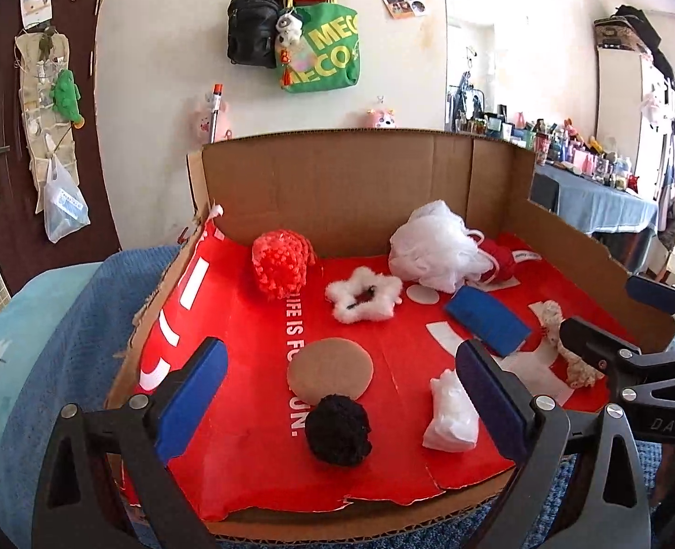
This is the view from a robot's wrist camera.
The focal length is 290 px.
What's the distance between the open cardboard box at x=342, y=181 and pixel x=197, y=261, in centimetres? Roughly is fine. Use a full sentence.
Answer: The direct distance between the open cardboard box at x=342, y=181 and pixel x=197, y=261 works out to 16 cm.
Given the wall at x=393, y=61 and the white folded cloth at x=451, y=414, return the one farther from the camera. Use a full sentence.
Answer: Of the two, the wall at x=393, y=61 and the white folded cloth at x=451, y=414, the farther is the wall.
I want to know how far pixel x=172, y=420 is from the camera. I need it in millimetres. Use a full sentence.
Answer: From where the picture was taken, pixel x=172, y=420 is about 65 mm away.
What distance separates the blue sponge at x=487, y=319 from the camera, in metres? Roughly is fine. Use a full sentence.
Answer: From the viewpoint of this photo, the blue sponge at x=487, y=319 is 0.21 m away.
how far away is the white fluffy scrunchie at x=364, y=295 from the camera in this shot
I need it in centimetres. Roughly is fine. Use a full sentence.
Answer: The camera is separated from the white fluffy scrunchie at x=364, y=295 by 24 cm.
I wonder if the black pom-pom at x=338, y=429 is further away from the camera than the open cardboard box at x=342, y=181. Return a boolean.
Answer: false
